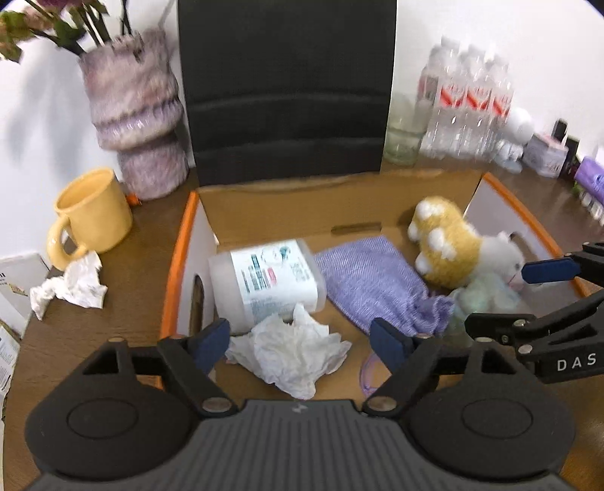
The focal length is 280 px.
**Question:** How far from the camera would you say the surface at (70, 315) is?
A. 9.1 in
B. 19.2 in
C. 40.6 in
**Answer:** A

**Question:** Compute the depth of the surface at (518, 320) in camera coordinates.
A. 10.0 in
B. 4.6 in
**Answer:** B

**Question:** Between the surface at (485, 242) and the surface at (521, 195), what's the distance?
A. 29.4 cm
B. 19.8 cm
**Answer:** A

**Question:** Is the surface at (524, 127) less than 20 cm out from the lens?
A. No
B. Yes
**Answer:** A

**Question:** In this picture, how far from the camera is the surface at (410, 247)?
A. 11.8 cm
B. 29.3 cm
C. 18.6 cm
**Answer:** B

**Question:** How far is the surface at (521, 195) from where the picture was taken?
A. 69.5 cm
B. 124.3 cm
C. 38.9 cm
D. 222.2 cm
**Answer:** C

